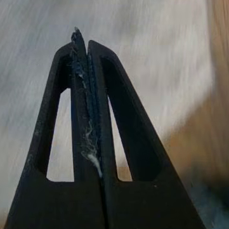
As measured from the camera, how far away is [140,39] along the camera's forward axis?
1.198ft

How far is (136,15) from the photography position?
13.69 inches

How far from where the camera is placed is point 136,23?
0.353 m

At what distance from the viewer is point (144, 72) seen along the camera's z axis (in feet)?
1.285

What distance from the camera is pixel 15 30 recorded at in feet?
0.976

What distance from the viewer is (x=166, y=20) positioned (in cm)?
37.0

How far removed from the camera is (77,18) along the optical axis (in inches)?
12.50
